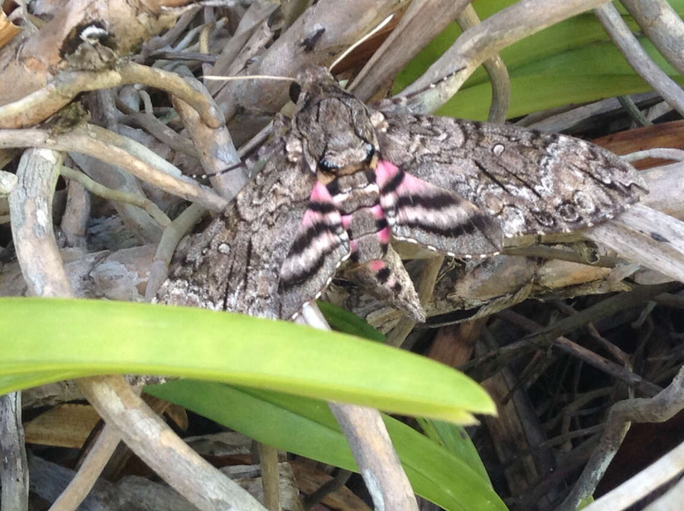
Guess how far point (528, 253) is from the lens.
8.3 inches
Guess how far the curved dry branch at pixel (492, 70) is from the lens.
8.4 inches
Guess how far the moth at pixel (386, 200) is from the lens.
8.3 inches
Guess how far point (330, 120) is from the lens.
8.0 inches
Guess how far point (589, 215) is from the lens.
7.2 inches
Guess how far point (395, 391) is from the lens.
4.7 inches
